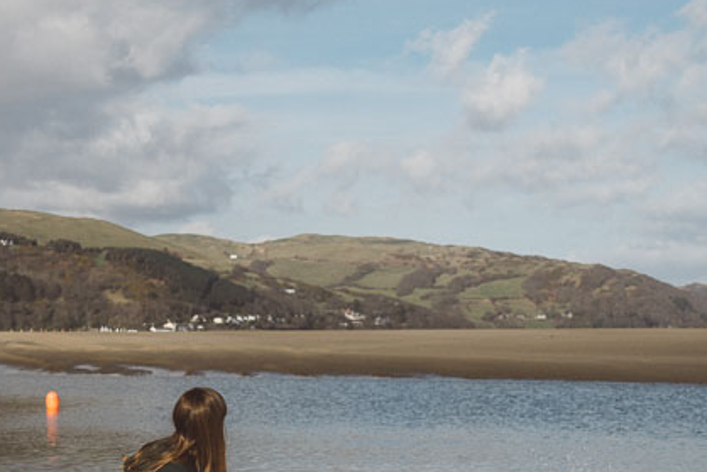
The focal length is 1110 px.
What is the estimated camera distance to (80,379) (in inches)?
2029

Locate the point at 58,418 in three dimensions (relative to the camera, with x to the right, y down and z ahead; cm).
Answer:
(-839, 519, 3069)

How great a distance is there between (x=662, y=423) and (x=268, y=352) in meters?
39.4

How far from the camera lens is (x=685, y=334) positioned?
7816 cm

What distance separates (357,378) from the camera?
167 feet

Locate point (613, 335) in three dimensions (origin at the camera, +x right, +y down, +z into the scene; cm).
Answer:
(1754, 695, 7714)

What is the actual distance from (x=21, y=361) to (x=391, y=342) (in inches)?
1030

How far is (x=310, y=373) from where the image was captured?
180ft

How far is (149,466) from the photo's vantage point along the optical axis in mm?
6573

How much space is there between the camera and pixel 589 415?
106ft

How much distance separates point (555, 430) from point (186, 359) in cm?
3923

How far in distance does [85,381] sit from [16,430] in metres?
23.2

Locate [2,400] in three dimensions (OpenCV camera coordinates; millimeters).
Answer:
(-12454, 5805, 38196)

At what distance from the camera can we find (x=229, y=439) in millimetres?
25887

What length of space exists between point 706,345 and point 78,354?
3795cm

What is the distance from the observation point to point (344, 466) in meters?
21.2

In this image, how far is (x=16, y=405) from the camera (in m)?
35.9
